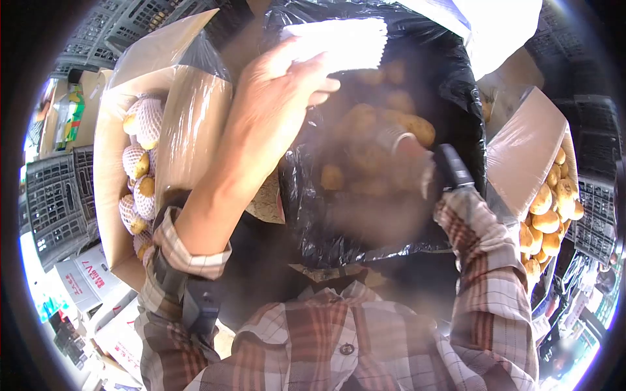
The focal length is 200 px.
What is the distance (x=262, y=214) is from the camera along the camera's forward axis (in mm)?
589

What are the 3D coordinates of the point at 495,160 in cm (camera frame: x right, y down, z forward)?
(34.9, -9.6, 28.8)

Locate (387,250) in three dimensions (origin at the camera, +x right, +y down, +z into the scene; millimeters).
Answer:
(100, 68, 302)

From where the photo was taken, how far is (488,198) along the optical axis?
0.284 meters

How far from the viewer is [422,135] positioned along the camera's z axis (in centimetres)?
38.5

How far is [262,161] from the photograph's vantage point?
11.7 cm

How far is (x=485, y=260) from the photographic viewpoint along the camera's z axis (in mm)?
183

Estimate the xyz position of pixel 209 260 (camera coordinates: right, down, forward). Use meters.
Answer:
(-0.097, 0.044, 0.145)

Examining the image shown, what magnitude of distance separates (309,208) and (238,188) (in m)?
0.181

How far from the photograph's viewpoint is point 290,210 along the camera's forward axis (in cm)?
28.4

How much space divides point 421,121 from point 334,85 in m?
0.303

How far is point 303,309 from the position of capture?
0.690 feet

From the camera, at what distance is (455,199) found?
9.55 inches

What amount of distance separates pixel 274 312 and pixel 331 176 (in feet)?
1.217

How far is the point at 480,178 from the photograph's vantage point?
0.915 ft
